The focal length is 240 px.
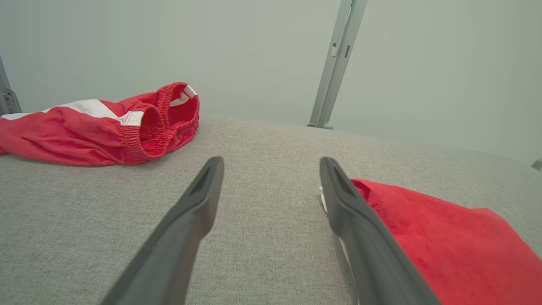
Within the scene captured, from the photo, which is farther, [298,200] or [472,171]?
[472,171]

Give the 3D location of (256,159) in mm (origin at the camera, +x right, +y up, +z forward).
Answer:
(-21, -9, 339)

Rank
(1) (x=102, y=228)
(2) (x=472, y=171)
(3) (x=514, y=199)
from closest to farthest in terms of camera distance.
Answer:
(1) (x=102, y=228)
(3) (x=514, y=199)
(2) (x=472, y=171)

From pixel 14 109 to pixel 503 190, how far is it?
1.277 meters

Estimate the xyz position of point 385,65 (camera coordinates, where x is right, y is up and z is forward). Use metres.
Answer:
(0.355, 0.273, 0.755)

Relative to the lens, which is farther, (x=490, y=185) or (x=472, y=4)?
(x=472, y=4)

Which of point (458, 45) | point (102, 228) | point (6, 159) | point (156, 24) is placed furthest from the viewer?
point (458, 45)

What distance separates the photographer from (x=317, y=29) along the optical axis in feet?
2.242

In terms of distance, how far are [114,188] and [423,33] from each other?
2.852 ft

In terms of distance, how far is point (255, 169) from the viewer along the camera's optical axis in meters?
0.319

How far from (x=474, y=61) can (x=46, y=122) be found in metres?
1.080

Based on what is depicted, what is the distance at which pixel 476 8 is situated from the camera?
68.2cm

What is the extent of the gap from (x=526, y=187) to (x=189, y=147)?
0.588 m

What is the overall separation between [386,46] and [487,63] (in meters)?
0.357

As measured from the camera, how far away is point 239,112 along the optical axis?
0.791 meters

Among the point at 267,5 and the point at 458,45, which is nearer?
the point at 267,5

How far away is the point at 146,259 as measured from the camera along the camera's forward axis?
0.196 ft

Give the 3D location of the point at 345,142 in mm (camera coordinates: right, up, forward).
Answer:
(134, 19, 441)

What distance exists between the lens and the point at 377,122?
2.814 ft

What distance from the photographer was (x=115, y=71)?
69.3cm

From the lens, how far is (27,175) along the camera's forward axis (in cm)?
24.9

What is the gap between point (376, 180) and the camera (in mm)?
344

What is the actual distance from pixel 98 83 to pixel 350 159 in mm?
765
